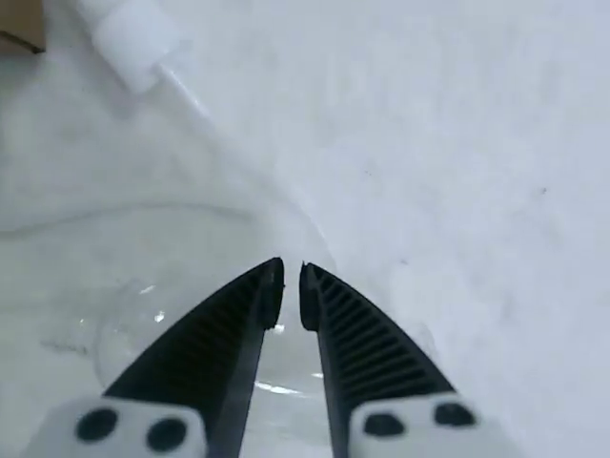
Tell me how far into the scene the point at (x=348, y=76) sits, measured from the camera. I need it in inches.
6.1 in.

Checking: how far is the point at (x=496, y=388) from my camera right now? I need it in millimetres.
172 mm.

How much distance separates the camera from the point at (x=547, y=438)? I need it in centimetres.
17.6 cm.

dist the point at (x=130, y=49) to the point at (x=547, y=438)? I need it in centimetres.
20.7 cm.

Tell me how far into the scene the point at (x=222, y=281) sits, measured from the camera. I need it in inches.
6.2 in.

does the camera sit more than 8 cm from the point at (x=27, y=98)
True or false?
True.

